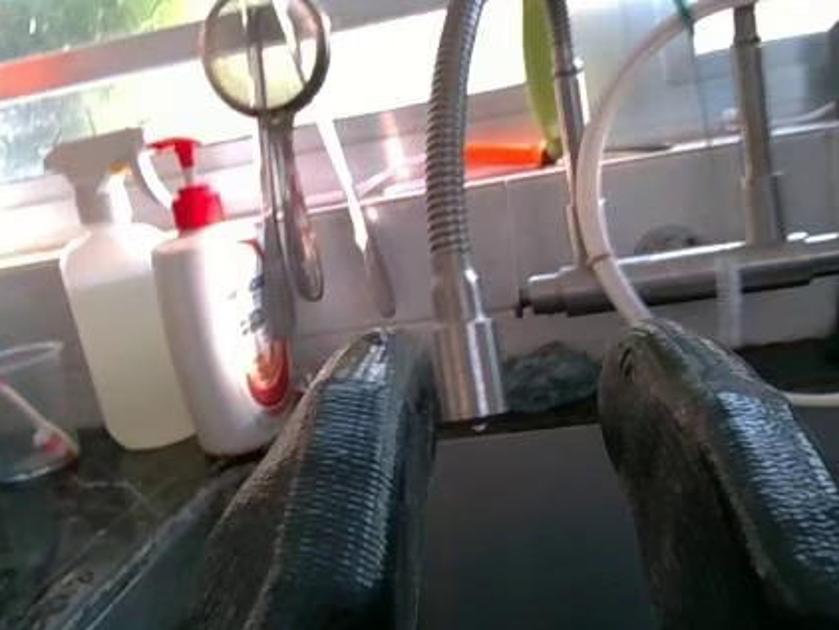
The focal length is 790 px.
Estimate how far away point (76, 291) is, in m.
0.491
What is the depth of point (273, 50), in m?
0.480
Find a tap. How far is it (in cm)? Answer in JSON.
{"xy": [466, 362], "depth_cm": 26.4}
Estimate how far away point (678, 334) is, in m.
0.091
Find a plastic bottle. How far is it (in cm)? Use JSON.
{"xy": [108, 277], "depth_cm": 48.2}
